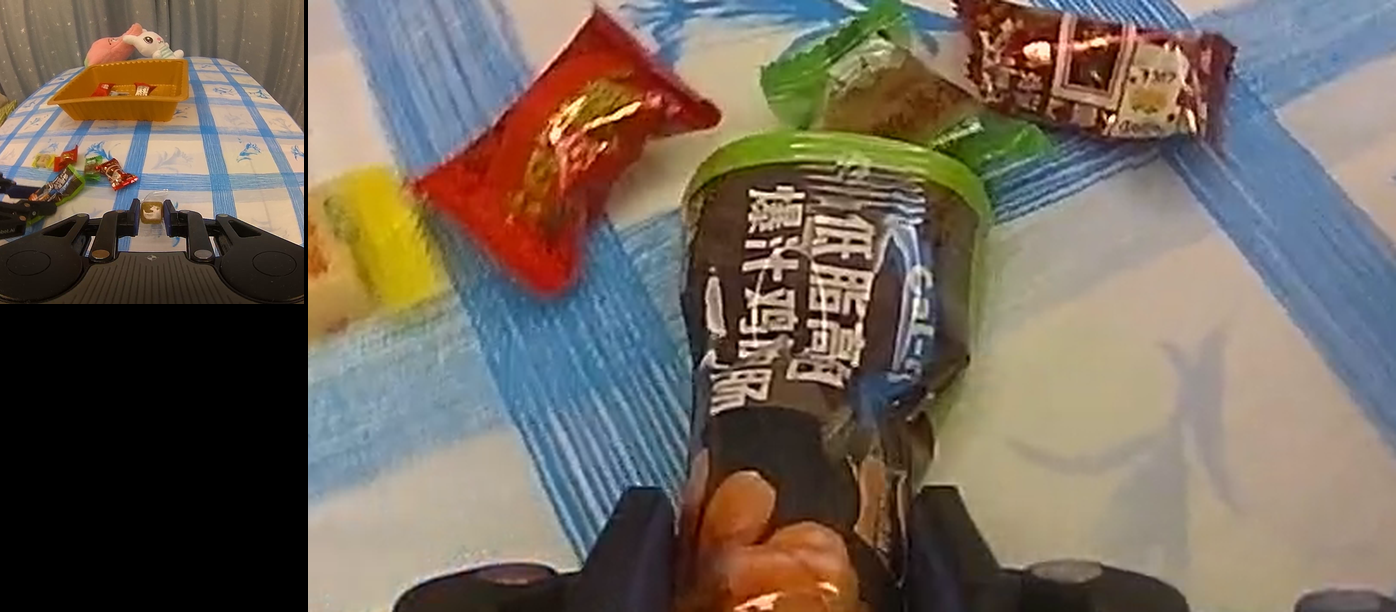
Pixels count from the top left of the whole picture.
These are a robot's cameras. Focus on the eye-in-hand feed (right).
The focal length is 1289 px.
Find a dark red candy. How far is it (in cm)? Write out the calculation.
Location: (1092, 91)
Edge pixels: (965, 55), (1223, 98)
Apparent size = √((1223 − 965)² + (98 − 55)²) = 262 px
Real size ≈ 4.7 cm
Depth = focal length × real size / apparent size = 1289 × 4.7 / 262 = 23.1 cm
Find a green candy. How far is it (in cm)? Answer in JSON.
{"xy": [873, 91], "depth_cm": 21.6}
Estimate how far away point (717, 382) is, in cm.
16.3
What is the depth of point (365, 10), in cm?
24.6
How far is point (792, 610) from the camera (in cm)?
13.4
